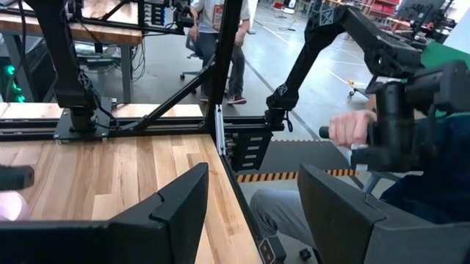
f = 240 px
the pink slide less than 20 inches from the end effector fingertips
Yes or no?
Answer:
Yes
